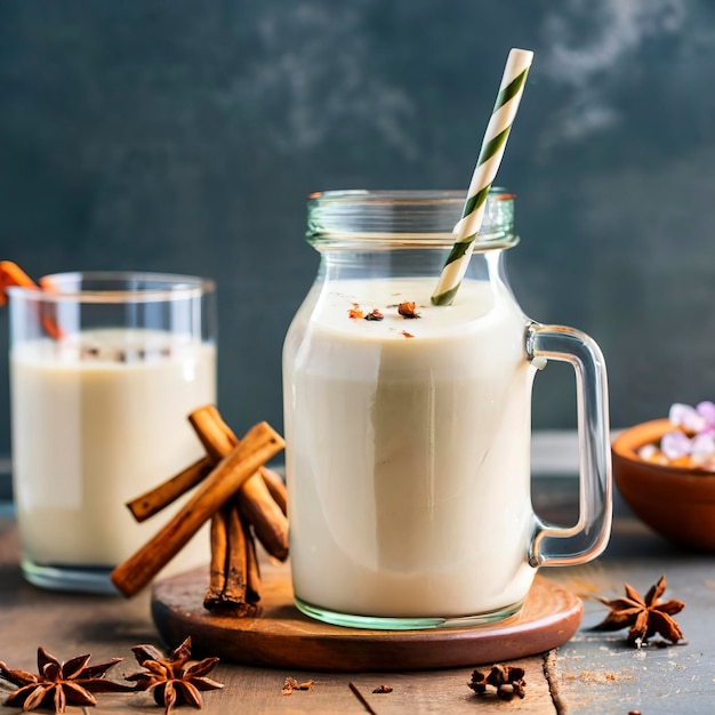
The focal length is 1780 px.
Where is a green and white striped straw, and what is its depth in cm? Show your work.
Location: (484, 176)
Endpoints: (443, 304), (523, 50)
Size in the image = sqrt((523 - 443)^2 + (304 - 50)^2) = 266 px
Actual size ≈ 7.8 cm
Depth = focal length * actual size / size in the image = 1780 * 7.8 / 266 = 52.2 cm
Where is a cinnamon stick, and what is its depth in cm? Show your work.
Location: (198, 507)
Endpoints: (120, 589), (273, 430)
Size in the image = sqrt((273 - 120)^2 + (589 - 430)^2) = 221 px
Actual size ≈ 7.5 cm
Depth = focal length * actual size / size in the image = 1780 * 7.5 / 221 = 60.4 cm
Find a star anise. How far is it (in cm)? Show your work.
Location: (643, 615)
Endpoints: (594, 626), (681, 610)
Size in the image = sqrt((681 - 594)^2 + (626 - 610)^2) = 88 px
Actual size ≈ 2.9 cm
Depth = focal length * actual size / size in the image = 1780 * 2.9 / 88 = 58.7 cm
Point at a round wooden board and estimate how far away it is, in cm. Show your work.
Location: (354, 644)
Endpoints: (155, 620), (570, 637)
Size in the image = sqrt((570 - 155)^2 + (637 - 620)^2) = 415 px
Actual size ≈ 12.7 cm
Depth = focal length * actual size / size in the image = 1780 * 12.7 / 415 = 54.5 cm
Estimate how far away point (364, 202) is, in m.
0.541
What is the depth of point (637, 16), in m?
0.785
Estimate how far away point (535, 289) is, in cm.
79.9
